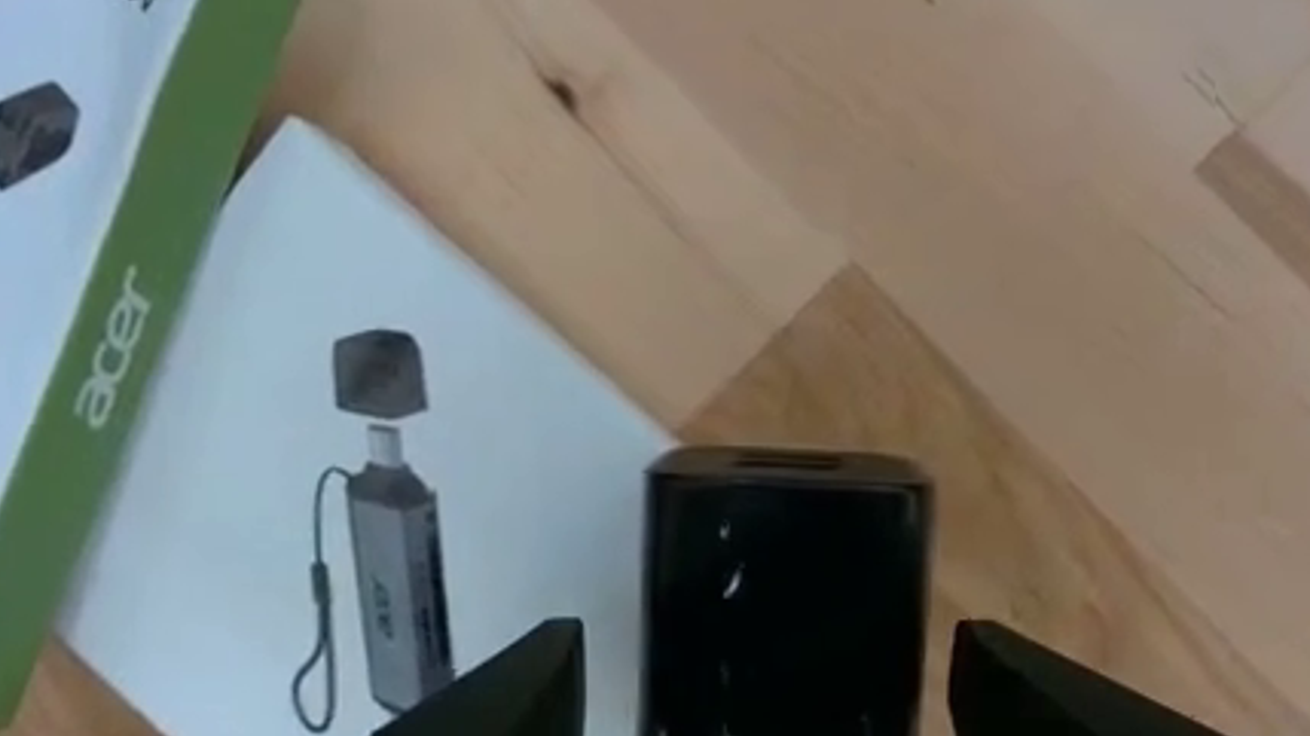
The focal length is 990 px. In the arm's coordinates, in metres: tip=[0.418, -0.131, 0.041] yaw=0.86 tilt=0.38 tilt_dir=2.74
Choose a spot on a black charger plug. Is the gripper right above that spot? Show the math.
Black charger plug: pixel (786, 645)
Spot straight below the gripper: (775, 667)
Gap right in the image ≈ 0.002 m
Gap up in the image ≈ 0.003 m
Image right, in the arm's axes = (cos(yaw), sin(yaw)) = (cos(0.86), sin(0.86)) = (0.652, 0.758)
Image up, in the arm's axes = (-sin(yaw), cos(yaw)) = (-0.758, 0.652)
Move = gap right × image right + gap up × image up = 0.002 × (0.652, 0.758) + 0.003 × (-0.758, 0.652) = (-0.001, 0.003) m
Target = tip + move = (0.418, -0.131) + (-0.001, 0.003) = (0.417, -0.128) m
Distance to move = √((-0.001)² + 0.003²) = 0.003 m
Lined up (within 0.02 m)? 0.003 < 0.02, so yes
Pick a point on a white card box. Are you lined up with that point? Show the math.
White card box: pixel (361, 517)
Spot straight below the gripper: (775, 667)
Gap right in the image ≈ -0.059 m
Gap up in the image ≈ 0.016 m
Image right, in the arm's axes = (cos(yaw), sin(yaw)) = (cos(0.86), sin(0.86)) = (0.652, 0.758)
Image up, in the arm's axes = (-sin(yaw), cos(yaw)) = (-0.758, 0.652)
Move = gap right × image right + gap up × image up = -0.059 × (0.652, 0.758) + 0.016 × (-0.758, 0.652) = (-0.051, -0.034) m
Target = tip + move = (0.418, -0.131) + (-0.051, -0.034) = (0.367, -0.165) m
Distance to move = √((-0.051)² + (-0.034)²) = 0.061 m
Lined up (within 0.02 m)? 0.061 ≥ 0.02, so no
